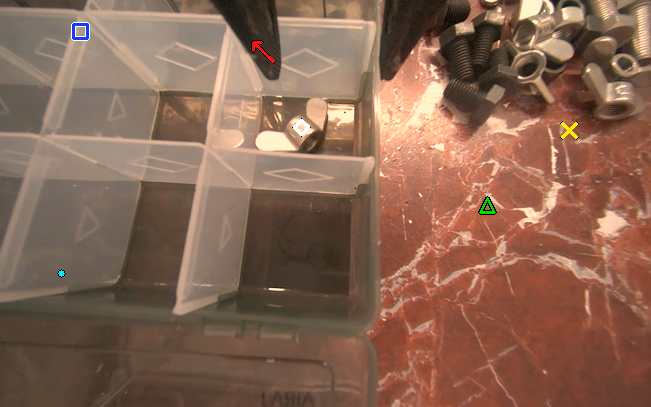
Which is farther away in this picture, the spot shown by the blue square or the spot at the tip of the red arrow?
spot shown by the blue square

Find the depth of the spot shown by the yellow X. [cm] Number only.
16.1

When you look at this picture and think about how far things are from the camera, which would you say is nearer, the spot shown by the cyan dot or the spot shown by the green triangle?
spot shown by the cyan dot

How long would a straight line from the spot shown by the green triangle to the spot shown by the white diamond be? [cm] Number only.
13.1

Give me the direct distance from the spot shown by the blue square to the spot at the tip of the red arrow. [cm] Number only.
11.1

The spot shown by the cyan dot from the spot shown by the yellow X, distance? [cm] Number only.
31.5

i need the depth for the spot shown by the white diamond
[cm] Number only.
14.5

